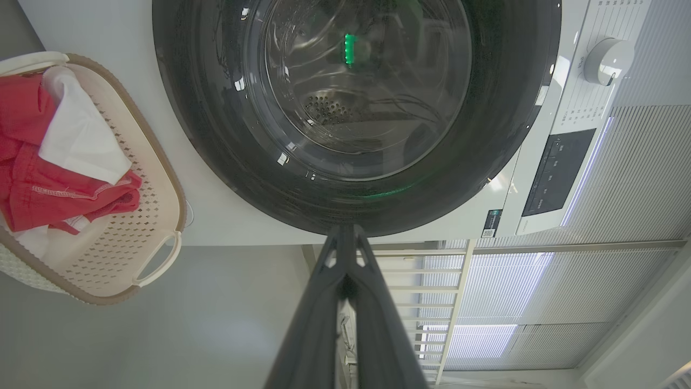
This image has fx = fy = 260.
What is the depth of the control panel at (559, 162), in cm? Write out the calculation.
True span ≈ 18.5 cm
Endpoints: (539, 213), (572, 132)
Apparent span = sqrt((572 - 539)^2 + (213 - 132)^2) = 87 px
Depth = focal length * true span / apparent span = 260 * 18.5 / 87 = 55.3 cm
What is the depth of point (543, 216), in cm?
60.0
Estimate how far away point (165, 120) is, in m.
0.42
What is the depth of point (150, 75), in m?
0.39
